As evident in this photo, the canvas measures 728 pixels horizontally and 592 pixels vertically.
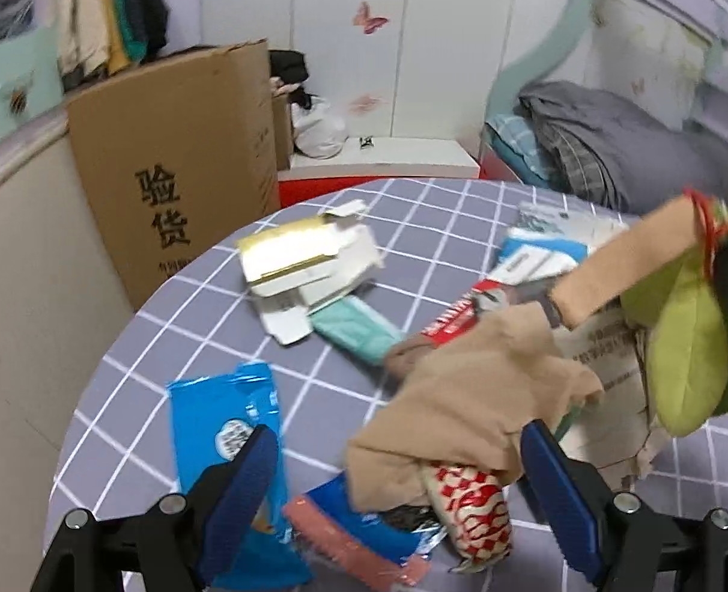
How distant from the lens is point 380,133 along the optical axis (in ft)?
4.560

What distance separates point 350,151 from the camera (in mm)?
1247

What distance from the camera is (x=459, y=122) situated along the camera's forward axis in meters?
1.359

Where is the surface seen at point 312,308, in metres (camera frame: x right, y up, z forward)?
(-0.027, -0.006, 0.195)

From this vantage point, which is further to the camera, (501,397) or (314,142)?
(314,142)

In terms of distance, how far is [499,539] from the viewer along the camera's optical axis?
0.103 meters

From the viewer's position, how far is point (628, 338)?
15.3cm

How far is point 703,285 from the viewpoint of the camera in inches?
3.24

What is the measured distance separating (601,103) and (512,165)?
1.526 ft

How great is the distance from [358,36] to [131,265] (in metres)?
1.072

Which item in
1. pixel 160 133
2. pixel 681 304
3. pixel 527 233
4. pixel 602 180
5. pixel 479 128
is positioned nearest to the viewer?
pixel 681 304

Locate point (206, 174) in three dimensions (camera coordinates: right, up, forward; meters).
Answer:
(-0.348, 0.271, 0.733)

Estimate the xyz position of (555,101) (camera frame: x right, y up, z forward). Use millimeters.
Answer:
(660, 716, 1062)

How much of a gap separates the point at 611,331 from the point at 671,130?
1420 mm

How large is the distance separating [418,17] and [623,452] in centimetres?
144.6

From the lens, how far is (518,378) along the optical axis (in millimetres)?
108

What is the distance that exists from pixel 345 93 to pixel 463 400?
141.6 cm

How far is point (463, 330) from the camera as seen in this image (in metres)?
0.166

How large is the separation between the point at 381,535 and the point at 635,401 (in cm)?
13.1

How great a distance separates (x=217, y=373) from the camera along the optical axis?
177mm

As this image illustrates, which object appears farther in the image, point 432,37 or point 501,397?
point 432,37

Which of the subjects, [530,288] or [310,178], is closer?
[530,288]

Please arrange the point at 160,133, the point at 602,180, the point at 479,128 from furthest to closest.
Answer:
the point at 479,128 → the point at 602,180 → the point at 160,133
